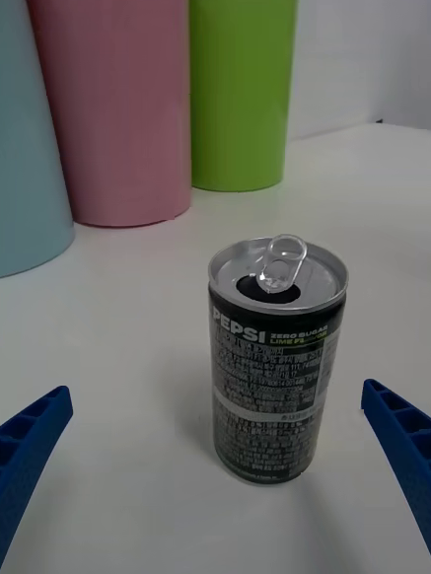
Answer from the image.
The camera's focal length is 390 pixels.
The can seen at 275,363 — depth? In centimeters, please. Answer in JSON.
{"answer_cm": 13.8}
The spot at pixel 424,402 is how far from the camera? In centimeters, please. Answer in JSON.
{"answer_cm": 21.5}
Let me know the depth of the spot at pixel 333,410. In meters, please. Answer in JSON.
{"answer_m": 0.212}
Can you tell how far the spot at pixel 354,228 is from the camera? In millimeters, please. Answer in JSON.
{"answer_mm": 413}
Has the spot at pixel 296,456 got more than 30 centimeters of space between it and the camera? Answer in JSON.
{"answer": false}
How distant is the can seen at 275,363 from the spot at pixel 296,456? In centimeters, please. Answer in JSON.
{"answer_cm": 6.0}
